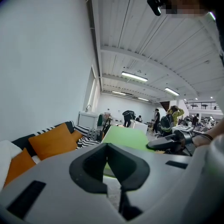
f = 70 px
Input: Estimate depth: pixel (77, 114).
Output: 1.49 m.
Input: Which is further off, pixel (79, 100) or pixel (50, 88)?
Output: Pixel (79, 100).
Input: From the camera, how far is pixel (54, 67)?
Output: 0.49 m.
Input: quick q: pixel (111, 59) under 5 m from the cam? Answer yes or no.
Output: Yes.
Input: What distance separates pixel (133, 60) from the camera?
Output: 2.05 m.
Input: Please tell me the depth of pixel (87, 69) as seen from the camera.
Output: 1.55 m.
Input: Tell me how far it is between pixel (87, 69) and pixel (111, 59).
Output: 1.27 m.
